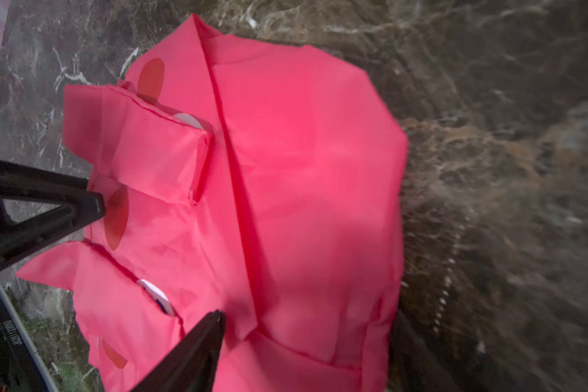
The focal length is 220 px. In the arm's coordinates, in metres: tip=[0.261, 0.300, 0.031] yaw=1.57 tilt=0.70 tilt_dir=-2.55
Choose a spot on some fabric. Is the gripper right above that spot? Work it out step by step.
Fabric: pixel (298, 172)
Spot straight below the gripper: (306, 322)
Error right in the image ≈ -0.005 m
Error up in the image ≈ 0.063 m
Image right, in the arm's axes = (cos(yaw), sin(yaw)) = (cos(1.57), sin(1.57)) = (0.001, 1.000)
Image up, in the arm's axes = (-sin(yaw), cos(yaw)) = (-1.000, 0.001)
Move = error right · image right + error up · image up = -0.005 · (0.001, 1.000) + 0.063 · (-1.000, 0.001) = (-0.063, -0.005) m
Target = tip + move = (0.261, 0.300) + (-0.063, -0.005) = (0.198, 0.295) m
Distance to move = √((-0.063)² + (-0.005)²) = 0.063 m
Lined up (within 0.02 m)? 0.063 ≥ 0.02, so no
